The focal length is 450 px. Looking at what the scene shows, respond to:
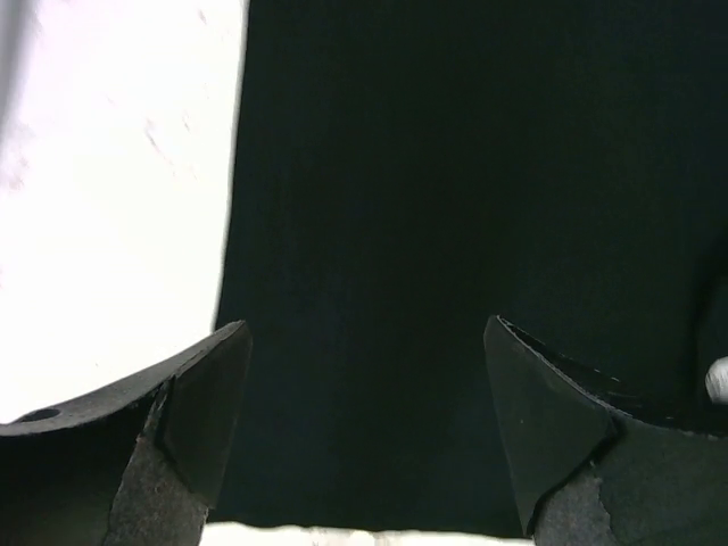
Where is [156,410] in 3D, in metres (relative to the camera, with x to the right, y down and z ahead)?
(-0.040, 0.025, 0.083)

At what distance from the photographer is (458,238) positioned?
0.34 m

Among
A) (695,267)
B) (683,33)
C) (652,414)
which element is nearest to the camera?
(652,414)

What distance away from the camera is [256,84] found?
0.30 meters

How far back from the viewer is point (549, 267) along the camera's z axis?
13.85 inches

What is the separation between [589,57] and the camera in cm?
32.5

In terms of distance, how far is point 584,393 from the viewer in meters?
0.08

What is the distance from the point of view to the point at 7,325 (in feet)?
1.03

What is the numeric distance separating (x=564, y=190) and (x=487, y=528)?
11.84 inches

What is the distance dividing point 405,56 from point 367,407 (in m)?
0.27

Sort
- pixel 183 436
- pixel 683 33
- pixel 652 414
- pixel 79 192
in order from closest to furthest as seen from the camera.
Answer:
1. pixel 652 414
2. pixel 183 436
3. pixel 79 192
4. pixel 683 33

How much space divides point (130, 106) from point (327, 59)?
13.6cm

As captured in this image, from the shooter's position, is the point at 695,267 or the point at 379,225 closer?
the point at 379,225

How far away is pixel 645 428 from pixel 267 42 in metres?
0.31

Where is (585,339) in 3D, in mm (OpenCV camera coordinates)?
(178, 54, 368)

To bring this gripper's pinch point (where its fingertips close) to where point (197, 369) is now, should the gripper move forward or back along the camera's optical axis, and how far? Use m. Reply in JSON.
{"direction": "back", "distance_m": 0.047}

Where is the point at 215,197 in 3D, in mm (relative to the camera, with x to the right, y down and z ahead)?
(-109, -55, 314)

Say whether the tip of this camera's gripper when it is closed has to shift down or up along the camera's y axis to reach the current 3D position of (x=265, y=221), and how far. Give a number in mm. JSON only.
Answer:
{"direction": "up", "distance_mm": 57}

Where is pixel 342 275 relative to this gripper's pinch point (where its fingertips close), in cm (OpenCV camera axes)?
(-1.9, -1.8, 18.5)

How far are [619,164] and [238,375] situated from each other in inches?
13.18

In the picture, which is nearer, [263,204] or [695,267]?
[263,204]

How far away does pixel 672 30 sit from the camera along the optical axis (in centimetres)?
32.9

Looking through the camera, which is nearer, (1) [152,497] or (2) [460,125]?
(1) [152,497]

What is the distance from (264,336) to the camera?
0.34 meters

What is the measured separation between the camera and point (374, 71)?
1.014 feet

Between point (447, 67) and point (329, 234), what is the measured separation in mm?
146

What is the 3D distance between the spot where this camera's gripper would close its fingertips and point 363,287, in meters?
0.19
